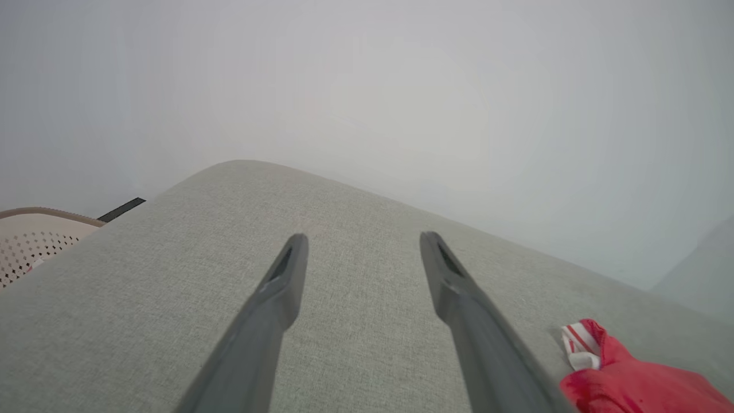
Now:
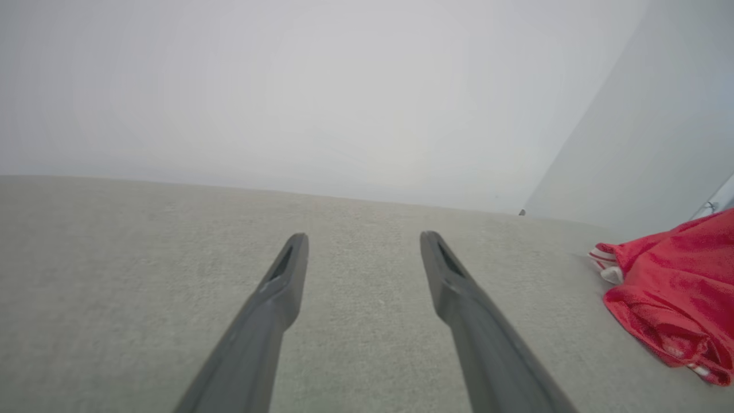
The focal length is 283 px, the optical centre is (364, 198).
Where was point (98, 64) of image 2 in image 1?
[341, 108]
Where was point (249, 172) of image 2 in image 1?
[407, 195]
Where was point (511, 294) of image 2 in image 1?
[627, 330]
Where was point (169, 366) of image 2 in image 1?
[409, 285]
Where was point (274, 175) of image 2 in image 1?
[424, 202]
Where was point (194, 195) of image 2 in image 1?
[394, 201]
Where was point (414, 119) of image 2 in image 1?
[552, 180]
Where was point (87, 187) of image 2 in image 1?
[336, 182]
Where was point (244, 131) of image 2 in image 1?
[414, 165]
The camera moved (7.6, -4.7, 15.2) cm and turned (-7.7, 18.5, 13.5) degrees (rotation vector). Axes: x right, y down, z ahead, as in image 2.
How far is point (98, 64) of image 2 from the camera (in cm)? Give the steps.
In image 1: (341, 108)
Lens distortion: too large to triangulate
Depth ~ 35.9 cm
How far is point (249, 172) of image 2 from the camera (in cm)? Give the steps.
In image 1: (407, 195)
Lens distortion: small
Corrected for the turn = (407, 195) rotated by (7.7, -18.5, -13.5) degrees = (309, 157)
Disparity in x = 309 - 249 = 60 px
Pixels from centre = 309 - 364 = -55 px
Depth = (focal length * move right - pixels from centre * move ahead) / disparity = (283 * 7.6 - (-55) * 15.2) / 60 = (2150.8 - (-836)) / 60 = 2986.8 / 60 = 49.8 cm
